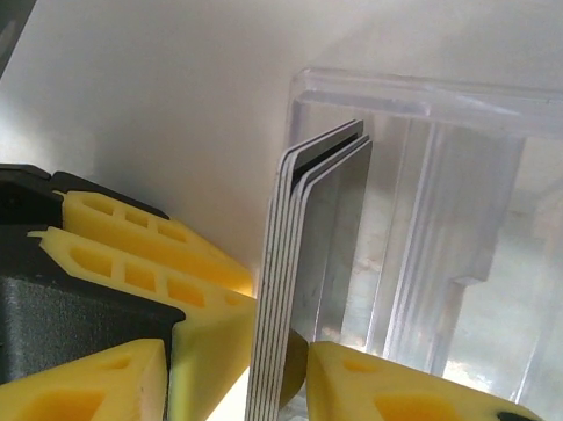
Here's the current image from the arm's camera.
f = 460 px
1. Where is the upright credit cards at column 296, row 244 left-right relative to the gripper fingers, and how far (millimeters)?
10 mm to the right
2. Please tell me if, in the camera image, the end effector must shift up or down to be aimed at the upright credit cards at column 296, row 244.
up
